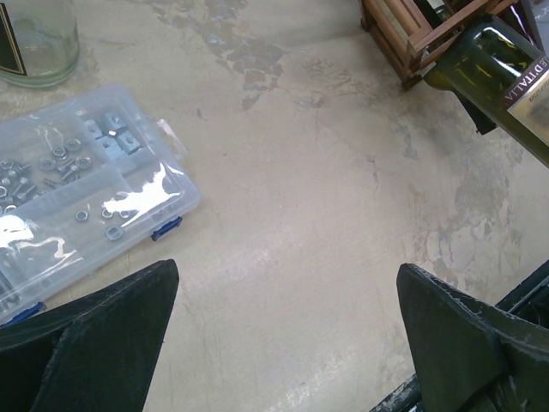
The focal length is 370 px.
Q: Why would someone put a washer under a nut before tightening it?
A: A washer spreads the load and helps protect the surface from damage.
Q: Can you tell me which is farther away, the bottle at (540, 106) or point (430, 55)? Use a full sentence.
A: From the camera's viewpoint, the farther of the bottle at (540, 106) and point (430, 55) is point (430, 55).
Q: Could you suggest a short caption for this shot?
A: Gripper poised over a worn work surface
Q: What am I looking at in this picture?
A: Two dark gripper fingers reach over a scuffed pale surface, with a clear plastic box of small metal hardware on the left, part of a clear glass container above it, and a green bottle by a wooden rack at the upper right.
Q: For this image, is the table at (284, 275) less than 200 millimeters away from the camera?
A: No.
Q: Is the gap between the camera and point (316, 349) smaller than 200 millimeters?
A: No.
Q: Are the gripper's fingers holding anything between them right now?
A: No, nothing is between them.
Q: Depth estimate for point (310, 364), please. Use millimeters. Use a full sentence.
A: Seen from the camera, point (310, 364) lies at a depth of 376 millimeters.
